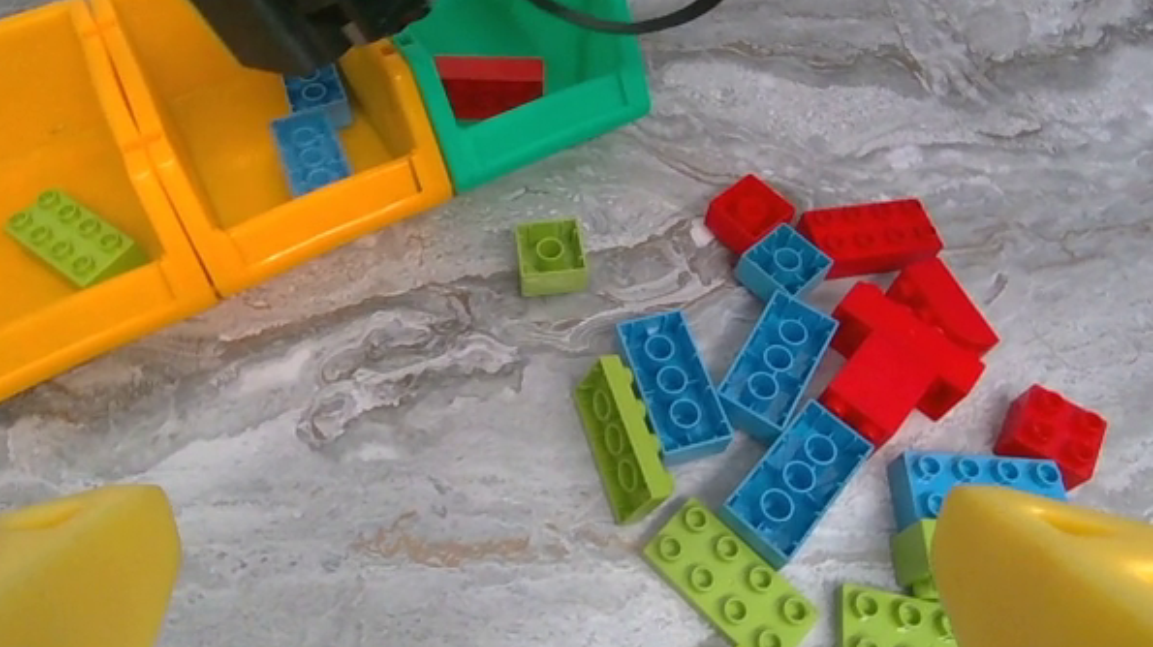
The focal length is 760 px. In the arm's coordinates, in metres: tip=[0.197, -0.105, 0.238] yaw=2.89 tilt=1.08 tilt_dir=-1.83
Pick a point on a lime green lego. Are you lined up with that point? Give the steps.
Lime green lego: at (723, 580)
Where the gripper would land, going straight down: below the picture
Gap right in the picture ≈ 0.069 m
Gap up in the picture ≈ 0.042 m
Picture right, in the arm's axes = (cos(yaw), sin(yaw)) = (cos(2.89), sin(2.89)) = (-0.969, 0.249)
Picture up, in the arm's axes = (-sin(yaw), cos(yaw)) = (-0.249, -0.969)
Move = gap right · picture right + gap up · picture up = 0.069 · (-0.969, 0.249) + 0.042 · (-0.249, -0.969) = (-0.077, -0.024) m
Goal = tip + move = (0.197, -0.105) + (-0.077, -0.024) = (0.120, -0.129) m
Distance to move = √((-0.077)² + (-0.024)²) = 0.081 m
Lined up (within 0.02 m)? 0.081 ≥ 0.02, so no
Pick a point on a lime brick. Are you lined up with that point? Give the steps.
Lime brick: at (896, 640)
Where the gripper would land, going straight down: below the picture
Gap right in the picture ≈ 0.131 m
Gap up in the picture ≈ 0.021 m
Picture right, in the arm's axes = (cos(yaw), sin(yaw)) = (cos(2.89), sin(2.89)) = (-0.969, 0.249)
Picture up, in the arm's axes = (-sin(yaw), cos(yaw)) = (-0.249, -0.969)
Move = gap right · picture right + gap up · picture up = 0.131 · (-0.969, 0.249) + 0.021 · (-0.249, -0.969) = (-0.132, 0.012) m
Goal = tip + move = (0.197, -0.105) + (-0.132, 0.012) = (0.065, -0.093) m
Distance to move = √((-0.132)² + 0.012²) = 0.133 m
Lined up (within 0.02 m)? 0.133 ≥ 0.02, so no
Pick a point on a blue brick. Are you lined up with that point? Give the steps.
Blue brick: at (659, 347)
Where the gripper would land, going straight down: below the picture
Gap right in the picture ≈ 0.051 m
Gap up in the picture ≈ 0.141 m
Picture right, in the arm's axes = (cos(yaw), sin(yaw)) = (cos(2.89), sin(2.89)) = (-0.969, 0.249)
Picture up, in the arm's axes = (-sin(yaw), cos(yaw)) = (-0.249, -0.969)
Move = gap right · picture right + gap up · picture up = 0.051 · (-0.969, 0.249) + 0.141 · (-0.249, -0.969) = (-0.085, -0.124) m
Goal = tip + move = (0.197, -0.105) + (-0.085, -0.124) = (0.112, -0.229) m
Distance to move = √((-0.085)² + (-0.124)²) = 0.150 m
Lined up (within 0.02 m)? 0.150 ≥ 0.02, so no
